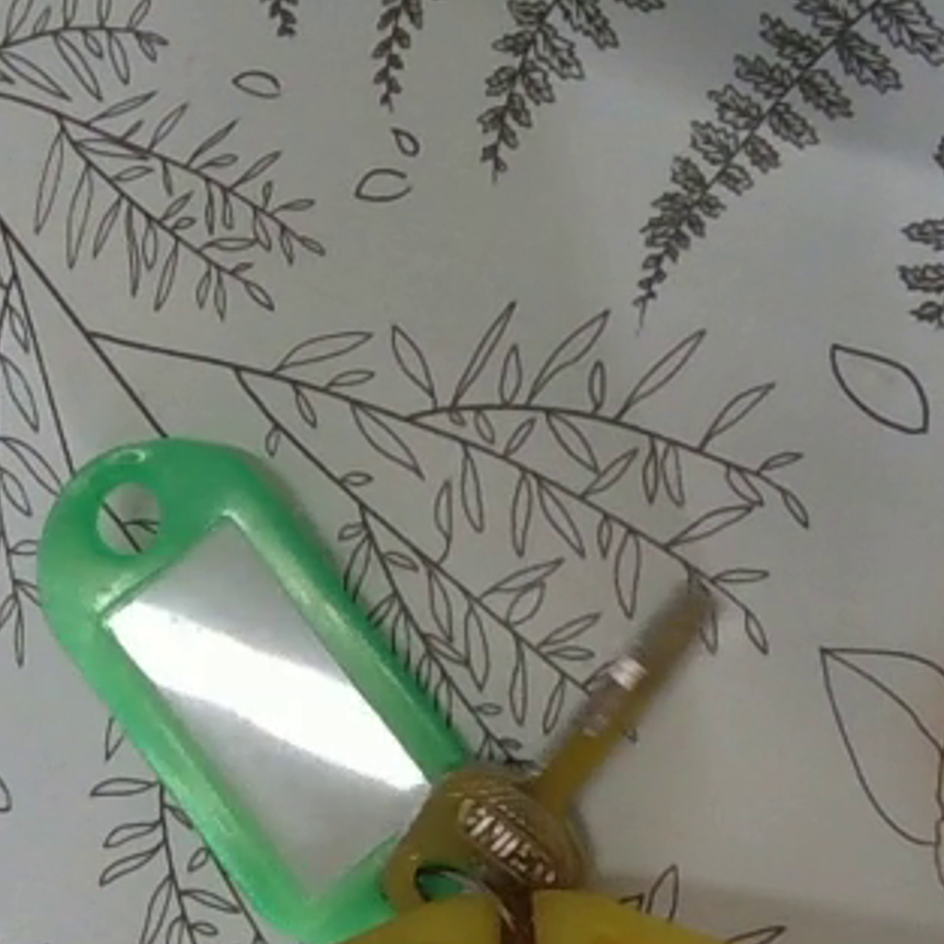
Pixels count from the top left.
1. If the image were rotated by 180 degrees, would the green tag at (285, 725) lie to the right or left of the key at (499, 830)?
right
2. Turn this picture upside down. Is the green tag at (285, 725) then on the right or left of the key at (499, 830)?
right
